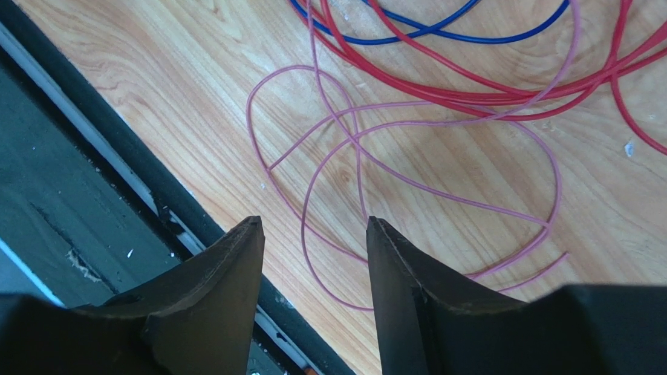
Operator: The surface at 111,11 from the surface at 257,343, distance?
Robot: ~19.0 cm
Operator: Please identify which of the surface at 552,145 and the surface at 2,195 is nearest the camera.
Robot: the surface at 552,145
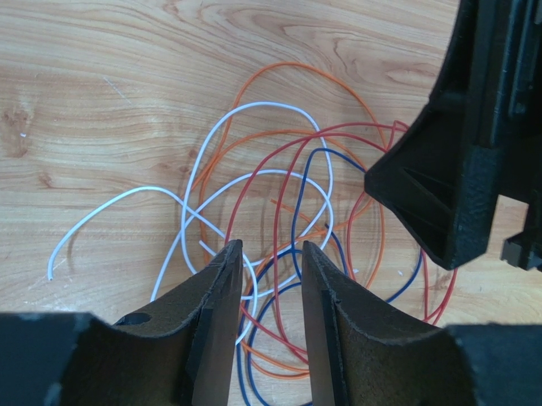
Operator: The surface at 325,141 from the surface at 315,81, distance?
Robot: ~4.3 cm
Operator: Please identify which of the surface at 325,141 and the surface at 119,131 is nearest the camera.
Robot: the surface at 119,131
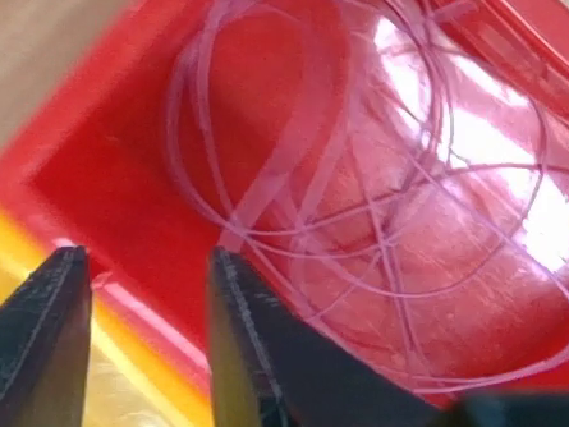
Operator: The surface at 537,294 from the surface at 65,238, distance?
Robot: ~15.2 cm
Operator: Please identify which of the surface at 171,5 and the surface at 537,350 is nearest the camera.
Robot: the surface at 171,5
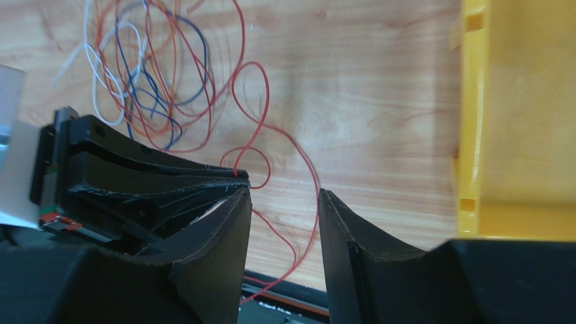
Operator: The surface at 325,183 from the surface at 313,102, distance?
Robot: ~7.4 cm
Operator: Please identify which of the surface at 378,243 and the surface at 313,102 is nearest the camera.
Robot: the surface at 378,243
